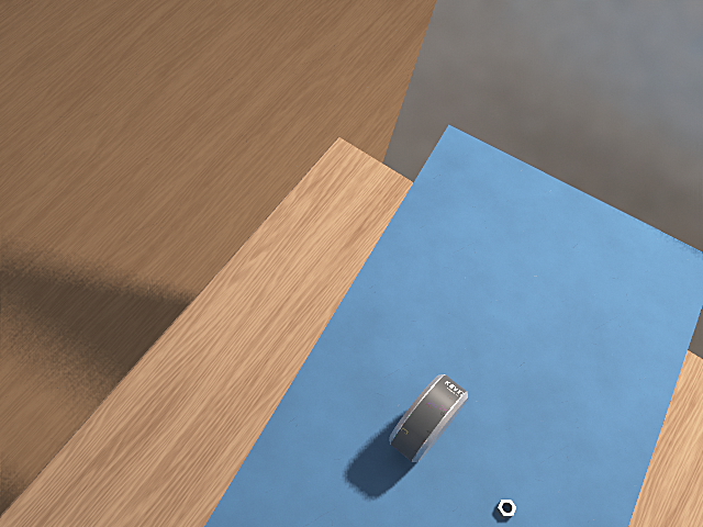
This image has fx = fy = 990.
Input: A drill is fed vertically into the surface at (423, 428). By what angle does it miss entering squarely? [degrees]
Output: 42 degrees.
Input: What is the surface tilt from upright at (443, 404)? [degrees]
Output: 88 degrees.
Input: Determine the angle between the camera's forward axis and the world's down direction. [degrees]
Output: 34 degrees.
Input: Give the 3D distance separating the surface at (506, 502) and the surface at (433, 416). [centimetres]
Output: 12.6 cm.
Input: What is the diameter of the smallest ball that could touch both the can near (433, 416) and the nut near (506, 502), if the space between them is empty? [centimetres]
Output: 8.3 cm.
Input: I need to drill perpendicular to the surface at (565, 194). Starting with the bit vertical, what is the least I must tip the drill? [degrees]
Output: 0 degrees.
